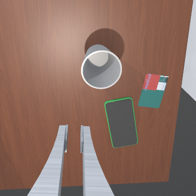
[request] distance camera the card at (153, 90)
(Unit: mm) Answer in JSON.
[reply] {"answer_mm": 554}
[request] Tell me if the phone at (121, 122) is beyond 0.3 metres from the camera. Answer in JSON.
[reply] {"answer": true}
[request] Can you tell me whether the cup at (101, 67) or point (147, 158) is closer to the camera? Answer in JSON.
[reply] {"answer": "cup at (101, 67)"}
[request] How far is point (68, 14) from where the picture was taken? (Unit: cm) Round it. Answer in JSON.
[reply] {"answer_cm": 46}
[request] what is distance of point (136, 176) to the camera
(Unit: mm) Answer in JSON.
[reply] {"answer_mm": 677}
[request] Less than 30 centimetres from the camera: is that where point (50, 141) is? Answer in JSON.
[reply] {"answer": false}
